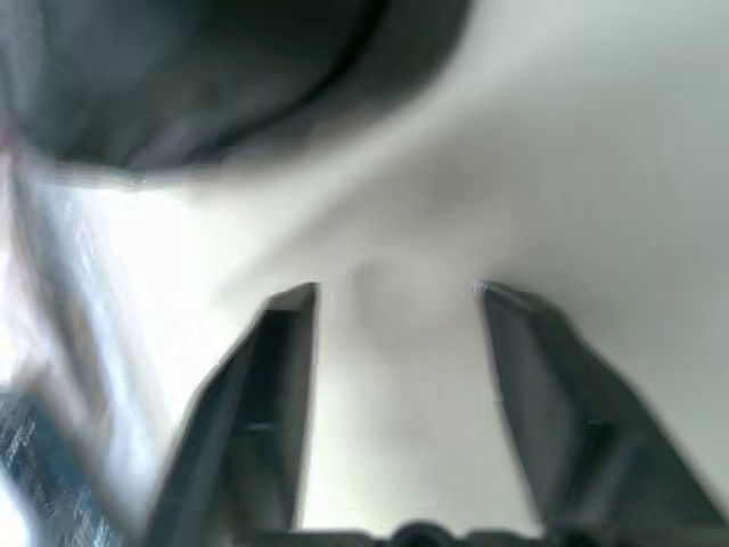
What's nearer the camera in this picture, pixel 232,364 or pixel 403,144? Answer in JSON.
=> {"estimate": "pixel 232,364"}
What's nearer the camera in this picture, pixel 507,66 or pixel 325,197? Answer in JSON.
=> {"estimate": "pixel 507,66"}
Camera distance of pixel 310,349 (centimetres)? Answer in JSON.
=> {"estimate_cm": 10.2}
What depth would a depth sensor at the camera report for pixel 366,247 (centimetres)? Answer in JSON.
=> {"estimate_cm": 11.3}
Estimate the camera's range to pixel 408,153. (Unit: centimetres) Answer in JSON.
=> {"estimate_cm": 10.0}
